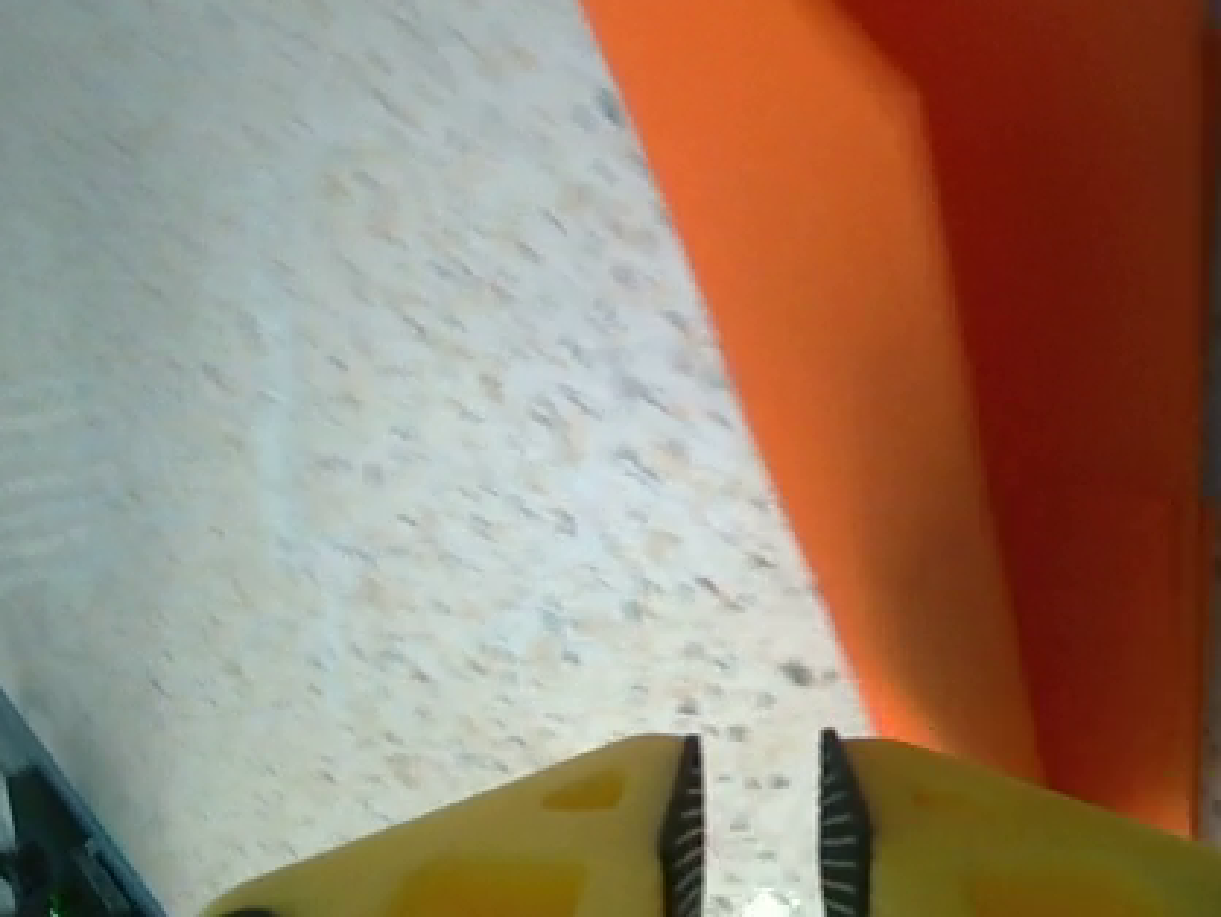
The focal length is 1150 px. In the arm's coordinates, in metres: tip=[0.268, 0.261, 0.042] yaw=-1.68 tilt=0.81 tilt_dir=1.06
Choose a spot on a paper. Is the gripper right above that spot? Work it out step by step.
Paper: pixel (977, 240)
Spot straight below the gripper: (965, 679)
Offset right in the image ≈ 0.001 m
Offset up in the image ≈ 0.043 m
Image right, in the arm's axes = (cos(yaw), sin(yaw)) = (cos(-1.68), sin(-1.68)) = (-0.109, -0.994)
Image up, in the arm's axes = (-sin(yaw), cos(yaw)) = (0.994, -0.109)
Move = offset right × image right + offset up × image up = 0.001 × (-0.109, -0.994) + 0.043 × (0.994, -0.109) = (0.043, -0.006) m
New position = tip + move = (0.268, 0.261) + (0.043, -0.006) = (0.311, 0.255) m
Length of the move = √(0.043² + (-0.006)²) = 0.043 m
Lined up (within 0.02 m)? 0.043 ≥ 0.02, so no
